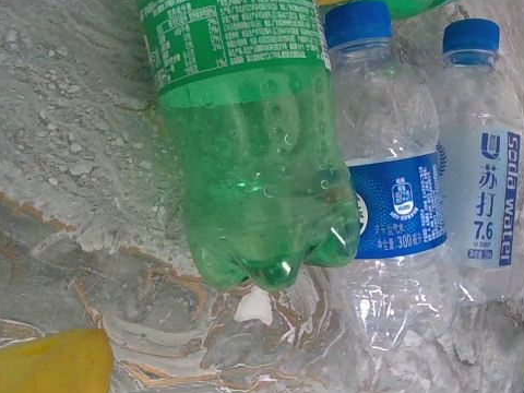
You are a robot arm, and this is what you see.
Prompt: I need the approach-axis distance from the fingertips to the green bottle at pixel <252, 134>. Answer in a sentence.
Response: The forward offset of the green bottle at pixel <252, 134> from the gripper's fingertips along the gripper's axis is 54 millimeters.

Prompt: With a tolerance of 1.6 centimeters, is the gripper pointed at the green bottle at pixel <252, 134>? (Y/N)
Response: N

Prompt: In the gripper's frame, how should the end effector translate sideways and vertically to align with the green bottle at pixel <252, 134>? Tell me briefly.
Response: It's 21 millimeters left and 31 millimeters up.

